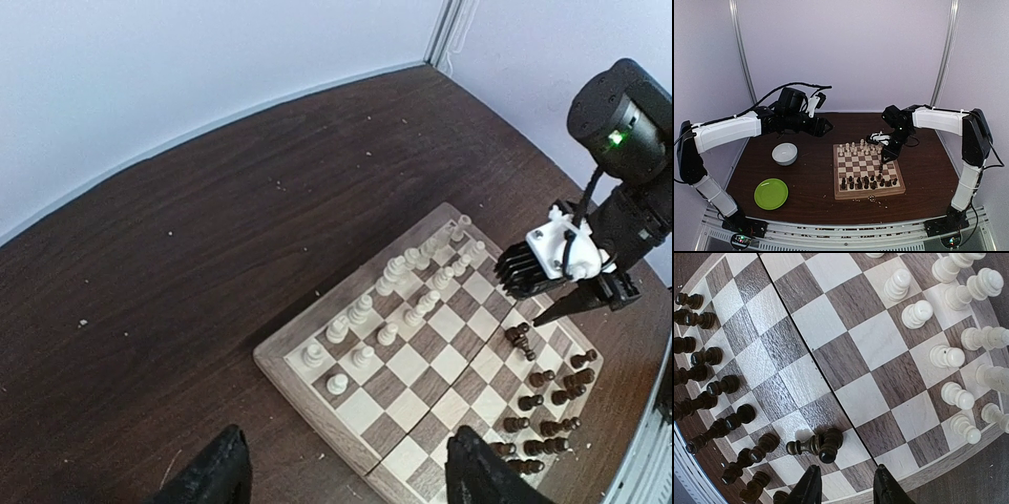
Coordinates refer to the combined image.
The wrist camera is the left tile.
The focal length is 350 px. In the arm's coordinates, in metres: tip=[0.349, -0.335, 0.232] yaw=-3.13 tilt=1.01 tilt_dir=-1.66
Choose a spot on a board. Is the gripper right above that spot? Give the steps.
Board: at (315, 417)
Spot straight below the gripper: (305, 458)
Gap right in the picture ~ 0.005 m
Gap up in the picture ~ 0.034 m
Picture right, in the arm's axes = (cos(yaw), sin(yaw)) = (cos(-3.13), sin(-3.13)) = (-1.000, -0.012)
Picture up, in the arm's axes = (-sin(yaw), cos(yaw)) = (0.012, -1.000)
Move = gap right * picture right + gap up * picture up = 0.005 * (-1.000, -0.012) + 0.034 * (0.012, -1.000) = (-0.005, -0.034) m
Target = tip + move = (0.349, -0.335) + (-0.005, -0.034) = (0.344, -0.369) m
Distance to move = sqrt((-0.005)**2 + (-0.034)**2) = 0.034 m
Lined up (within 0.02 m)? 0.034 >= 0.02, so no
